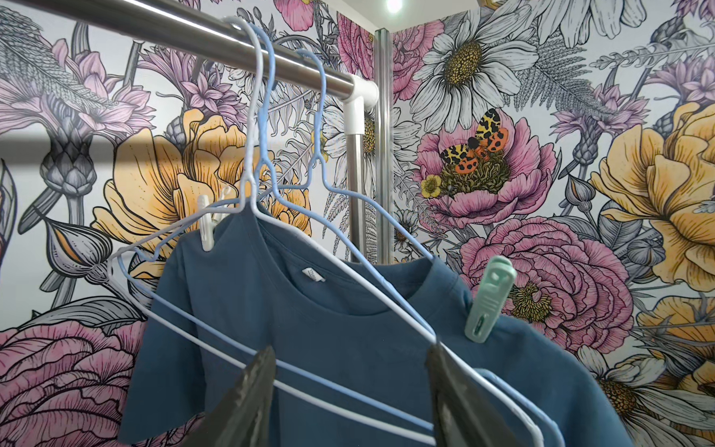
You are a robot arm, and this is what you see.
What is the depth value of the surface at (171, 78)?
Answer:
About 13 in.
If you stretched a string from the surface at (599, 153) straight to the surface at (304, 61), how long would it be?
Answer:
About 24 in.
What's the depth of the surface at (425, 124) in this frame?
Answer:
About 28 in.
